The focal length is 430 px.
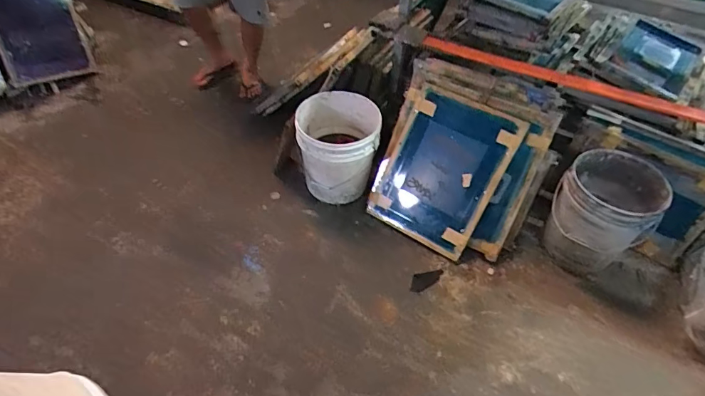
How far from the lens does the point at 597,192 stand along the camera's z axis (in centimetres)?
162.3

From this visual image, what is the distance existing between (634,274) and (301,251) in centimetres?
127.9

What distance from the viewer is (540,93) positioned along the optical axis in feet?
5.696

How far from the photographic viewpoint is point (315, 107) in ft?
5.612

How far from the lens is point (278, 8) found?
2545mm

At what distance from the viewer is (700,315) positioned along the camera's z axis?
4.585 ft

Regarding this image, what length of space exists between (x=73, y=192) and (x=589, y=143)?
2088 millimetres

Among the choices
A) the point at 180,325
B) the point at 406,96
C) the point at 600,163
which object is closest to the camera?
the point at 180,325

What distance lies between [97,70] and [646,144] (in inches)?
95.54

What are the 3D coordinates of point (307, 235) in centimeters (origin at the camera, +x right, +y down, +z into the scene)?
(-18.0, 15.1, 172.6)

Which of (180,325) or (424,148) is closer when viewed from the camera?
(180,325)

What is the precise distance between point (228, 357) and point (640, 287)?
1494 mm

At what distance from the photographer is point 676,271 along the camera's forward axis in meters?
1.663

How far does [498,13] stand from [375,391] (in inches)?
72.32

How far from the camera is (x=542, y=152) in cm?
157.6

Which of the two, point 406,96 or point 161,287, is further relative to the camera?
point 406,96

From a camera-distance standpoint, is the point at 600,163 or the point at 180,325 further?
the point at 600,163

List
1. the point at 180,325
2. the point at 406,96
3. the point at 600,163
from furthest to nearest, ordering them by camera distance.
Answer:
the point at 406,96, the point at 600,163, the point at 180,325

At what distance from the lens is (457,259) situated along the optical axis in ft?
5.386

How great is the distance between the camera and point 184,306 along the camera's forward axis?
1.485 m

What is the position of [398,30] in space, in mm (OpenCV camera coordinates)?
(190, -694, 1765)

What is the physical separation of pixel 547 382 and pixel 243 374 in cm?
96.5

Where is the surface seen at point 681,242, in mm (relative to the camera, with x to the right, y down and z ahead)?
(1271, 172, 1646)
